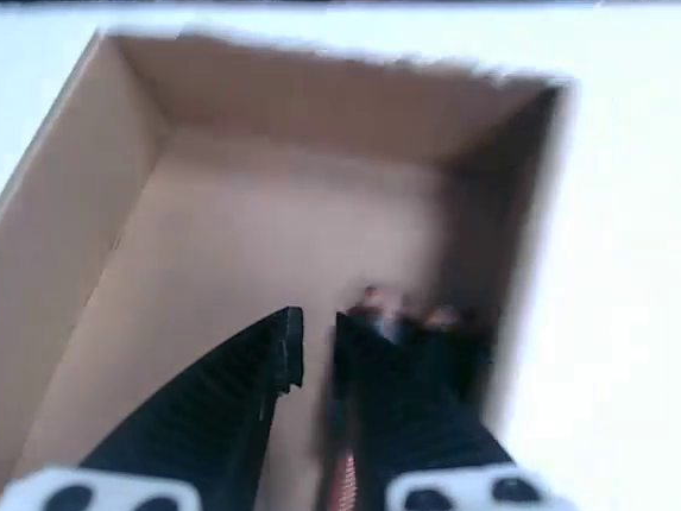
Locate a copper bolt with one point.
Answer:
[441, 317]

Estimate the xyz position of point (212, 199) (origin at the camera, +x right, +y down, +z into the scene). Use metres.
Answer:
(-0.053, -0.024, 0.222)

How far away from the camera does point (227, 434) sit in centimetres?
9.3

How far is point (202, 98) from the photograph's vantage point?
0.212 metres

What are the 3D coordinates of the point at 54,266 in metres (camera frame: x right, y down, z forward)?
(-0.103, 0.004, 0.194)

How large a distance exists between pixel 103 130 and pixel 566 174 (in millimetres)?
174

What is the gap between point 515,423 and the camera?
172 mm

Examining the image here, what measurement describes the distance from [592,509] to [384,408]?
100mm

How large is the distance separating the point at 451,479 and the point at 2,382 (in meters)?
0.167

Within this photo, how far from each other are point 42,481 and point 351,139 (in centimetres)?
16.3

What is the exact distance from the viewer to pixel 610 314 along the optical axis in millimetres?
180

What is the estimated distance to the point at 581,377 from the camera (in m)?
0.174

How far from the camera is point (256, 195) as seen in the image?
220 millimetres

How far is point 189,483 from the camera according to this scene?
82mm

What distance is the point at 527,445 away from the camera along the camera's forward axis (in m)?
0.169

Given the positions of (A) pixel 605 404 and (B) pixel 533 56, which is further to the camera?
(B) pixel 533 56

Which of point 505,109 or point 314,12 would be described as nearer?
point 505,109
